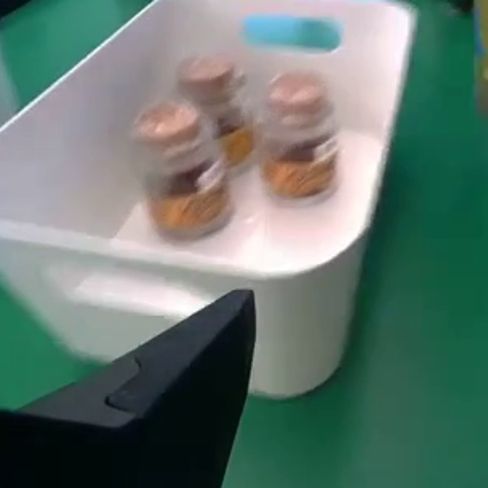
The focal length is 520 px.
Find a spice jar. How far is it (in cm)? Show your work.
Position in the image: (187, 186)
Endpoints: (172, 102), (195, 237)
Size in the image = sqrt((195 - 172)**2 + (237 - 102)**2) = 137 px
Physical size ~ 6.4 cm
Depth = focal length * physical size / size in the image = 520 * 6.4 / 137 = 24.3 cm
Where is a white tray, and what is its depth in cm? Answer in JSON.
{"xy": [37, 197], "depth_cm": 20.7}
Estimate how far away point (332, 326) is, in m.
0.173
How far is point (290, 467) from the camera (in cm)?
18.1
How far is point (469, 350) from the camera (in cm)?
21.3
